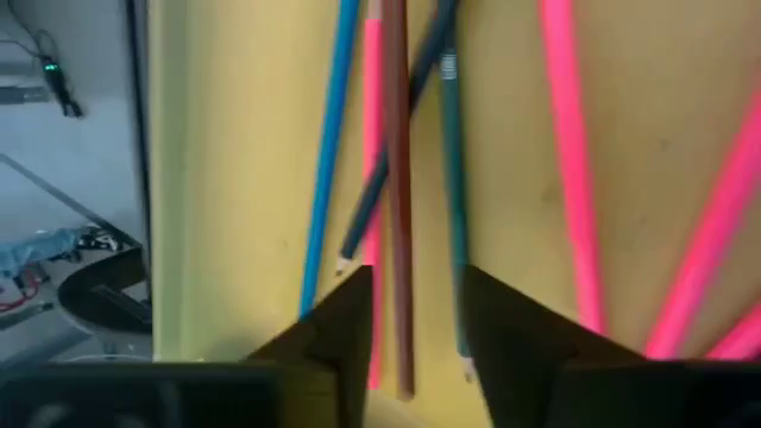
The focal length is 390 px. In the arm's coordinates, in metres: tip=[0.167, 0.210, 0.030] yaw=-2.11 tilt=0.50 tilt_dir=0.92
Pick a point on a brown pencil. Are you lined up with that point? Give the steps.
Brown pencil: at (398, 238)
Going straight down, the gripper lands at: (461, 242)
Error right in the image ≈ -0.024 m
Error up in the image ≈ -0.001 m
Image right, in the arm's axes = (cos(yaw), sin(yaw)) = (cos(-2.11), sin(-2.11)) = (-0.513, -0.858)
Image up, in the arm's axes = (-sin(yaw), cos(yaw)) = (0.858, -0.513)
Move = error right × image right + error up × image up = -0.024 × (-0.513, -0.858) + (-0.001) × (0.858, -0.513) = (0.011, 0.021) m
Goal = tip + move = (0.167, 0.210) + (0.011, 0.021) = (0.178, 0.231) m
Length of the move = √(0.011² + 0.021²) = 0.024 m
Lined up (within 0.02 m)? 0.024 ≥ 0.02, so no
